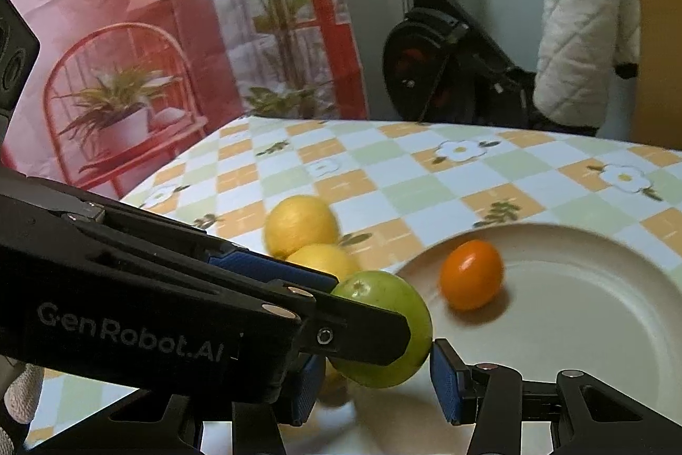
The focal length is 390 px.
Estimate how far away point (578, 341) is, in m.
0.197
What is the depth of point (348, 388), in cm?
21.0
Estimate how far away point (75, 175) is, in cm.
76.6
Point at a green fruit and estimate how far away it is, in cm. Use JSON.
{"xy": [388, 291], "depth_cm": 13.6}
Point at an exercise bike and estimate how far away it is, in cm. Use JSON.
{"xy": [446, 71], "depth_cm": 114.3}
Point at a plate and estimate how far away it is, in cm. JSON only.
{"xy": [580, 301], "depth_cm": 21.7}
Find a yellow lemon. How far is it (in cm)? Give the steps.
Pixel: (297, 223)
Opposite edges: (264, 235), (332, 213)
Apparent span = √((332 - 264)² + (235 - 213)²) = 71 px
Actual span ≈ 5.0 cm
Depth = focal length · actual span / apparent span = 390 · 5.0 / 71 = 27.5 cm
